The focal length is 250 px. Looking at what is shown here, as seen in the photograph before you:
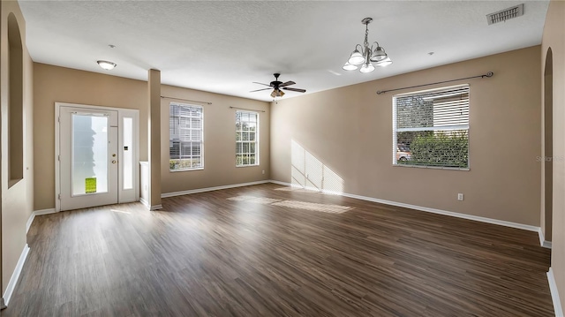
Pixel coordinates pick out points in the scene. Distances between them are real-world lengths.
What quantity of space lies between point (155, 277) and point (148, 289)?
201 millimetres

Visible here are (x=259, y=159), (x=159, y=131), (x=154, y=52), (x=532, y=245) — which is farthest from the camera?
(x=259, y=159)

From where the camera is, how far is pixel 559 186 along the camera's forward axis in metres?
2.07

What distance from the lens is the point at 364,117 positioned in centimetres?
590

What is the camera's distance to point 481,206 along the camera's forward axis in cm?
427

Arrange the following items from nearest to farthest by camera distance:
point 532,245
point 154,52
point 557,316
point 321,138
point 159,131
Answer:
1. point 557,316
2. point 532,245
3. point 154,52
4. point 159,131
5. point 321,138

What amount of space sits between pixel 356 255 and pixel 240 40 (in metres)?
3.25

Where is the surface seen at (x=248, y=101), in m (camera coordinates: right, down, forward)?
(-1.06, -1.76, 7.85)

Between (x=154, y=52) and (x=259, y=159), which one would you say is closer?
(x=154, y=52)

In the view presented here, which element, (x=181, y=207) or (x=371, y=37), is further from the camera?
(x=181, y=207)

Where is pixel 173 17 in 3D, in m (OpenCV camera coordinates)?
(-1.28, -1.66, 2.96)

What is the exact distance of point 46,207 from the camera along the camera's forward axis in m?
4.67

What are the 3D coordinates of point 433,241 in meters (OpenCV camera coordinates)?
(2.04, 1.12, 3.38)

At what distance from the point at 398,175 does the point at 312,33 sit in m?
3.48

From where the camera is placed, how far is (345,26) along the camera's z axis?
3148 mm

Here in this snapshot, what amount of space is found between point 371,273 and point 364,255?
0.41 m

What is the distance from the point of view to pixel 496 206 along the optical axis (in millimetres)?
4117

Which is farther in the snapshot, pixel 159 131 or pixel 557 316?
pixel 159 131

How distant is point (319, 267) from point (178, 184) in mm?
4851

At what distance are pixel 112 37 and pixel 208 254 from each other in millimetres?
3216

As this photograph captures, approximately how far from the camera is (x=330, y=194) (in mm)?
6523

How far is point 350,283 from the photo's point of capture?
2.35 metres

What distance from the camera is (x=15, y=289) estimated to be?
7.34ft
